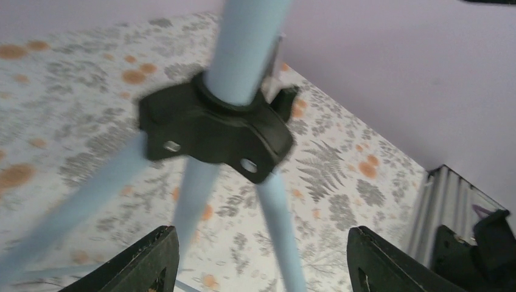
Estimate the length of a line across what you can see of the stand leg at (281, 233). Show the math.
True size ≈ 1.2 cm
Endpoints: (270, 237), (293, 230)
Apparent size = sqrt((293 - 270)^2 + (237 - 230)^2) = 24 px
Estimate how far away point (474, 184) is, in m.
0.631
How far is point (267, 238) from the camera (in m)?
0.365
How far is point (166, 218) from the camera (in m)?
0.334
